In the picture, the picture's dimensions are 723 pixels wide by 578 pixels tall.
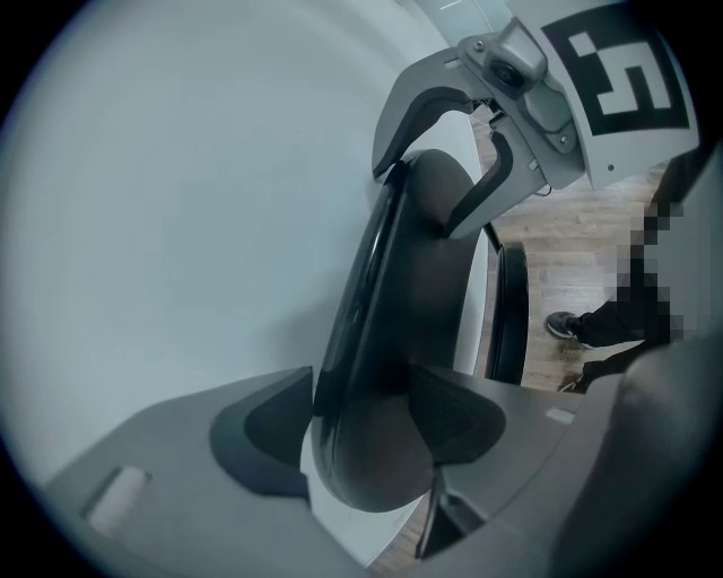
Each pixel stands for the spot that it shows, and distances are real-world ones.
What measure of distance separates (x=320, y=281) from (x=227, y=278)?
70 millimetres

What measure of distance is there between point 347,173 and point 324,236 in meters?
0.076

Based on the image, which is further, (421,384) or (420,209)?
(420,209)

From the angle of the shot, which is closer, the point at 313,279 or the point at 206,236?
the point at 206,236

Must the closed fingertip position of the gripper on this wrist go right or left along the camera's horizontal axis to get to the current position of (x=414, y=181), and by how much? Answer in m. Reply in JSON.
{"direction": "right", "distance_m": 0.030}

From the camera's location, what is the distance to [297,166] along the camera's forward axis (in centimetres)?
12.3

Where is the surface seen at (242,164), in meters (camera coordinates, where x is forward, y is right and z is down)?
(0.094, -0.085, -0.088)

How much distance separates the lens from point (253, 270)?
0.106 metres

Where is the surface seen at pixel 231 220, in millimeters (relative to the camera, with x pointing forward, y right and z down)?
(94, -86, -43)

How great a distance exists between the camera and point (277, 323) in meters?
0.117

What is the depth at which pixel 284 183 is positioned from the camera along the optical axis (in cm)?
11.7

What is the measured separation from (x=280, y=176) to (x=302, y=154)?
34 millimetres

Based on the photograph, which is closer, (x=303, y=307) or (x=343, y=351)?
(x=343, y=351)

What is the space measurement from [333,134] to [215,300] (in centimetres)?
18.8

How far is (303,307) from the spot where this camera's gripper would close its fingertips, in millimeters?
67

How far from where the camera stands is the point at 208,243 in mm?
86

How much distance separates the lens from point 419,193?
0.354ft

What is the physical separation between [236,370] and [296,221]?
11.9 cm

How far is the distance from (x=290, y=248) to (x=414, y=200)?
9.6cm

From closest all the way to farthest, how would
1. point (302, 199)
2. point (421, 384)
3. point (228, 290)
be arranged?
point (421, 384) < point (228, 290) < point (302, 199)

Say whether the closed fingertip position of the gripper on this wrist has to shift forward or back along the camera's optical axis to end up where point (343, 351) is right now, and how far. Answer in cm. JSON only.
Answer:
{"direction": "back", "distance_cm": 2.9}

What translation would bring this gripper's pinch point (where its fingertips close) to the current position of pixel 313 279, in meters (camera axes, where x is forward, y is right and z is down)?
(0.027, -0.046, -0.058)

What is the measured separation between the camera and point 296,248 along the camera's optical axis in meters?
0.127

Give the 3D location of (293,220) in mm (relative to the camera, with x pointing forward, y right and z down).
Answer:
(125, -52, -50)

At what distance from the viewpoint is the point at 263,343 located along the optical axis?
0.110 m

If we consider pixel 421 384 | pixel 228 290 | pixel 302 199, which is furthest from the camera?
pixel 302 199

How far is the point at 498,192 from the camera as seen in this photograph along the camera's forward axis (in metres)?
0.090
